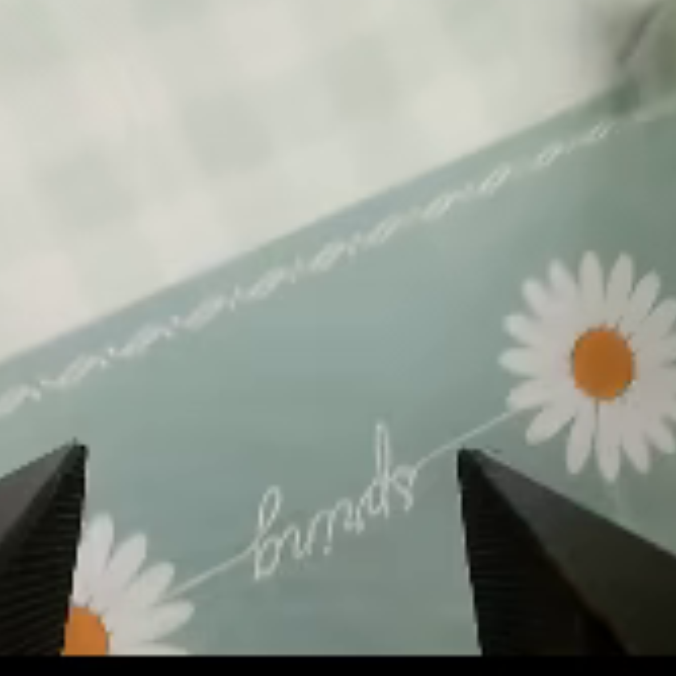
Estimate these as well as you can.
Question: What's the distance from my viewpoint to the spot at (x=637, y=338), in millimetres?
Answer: I'd say 550 millimetres.

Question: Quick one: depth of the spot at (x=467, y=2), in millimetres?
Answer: Somewhere near 536 millimetres.

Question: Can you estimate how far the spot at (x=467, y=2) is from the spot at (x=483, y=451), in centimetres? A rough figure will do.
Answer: Approximately 24 centimetres.

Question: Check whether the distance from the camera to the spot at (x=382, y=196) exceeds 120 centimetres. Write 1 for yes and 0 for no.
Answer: 0

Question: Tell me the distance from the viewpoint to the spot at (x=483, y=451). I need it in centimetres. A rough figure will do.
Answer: Roughly 51 centimetres.

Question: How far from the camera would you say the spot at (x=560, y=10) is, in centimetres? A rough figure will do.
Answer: Maybe 55 centimetres.

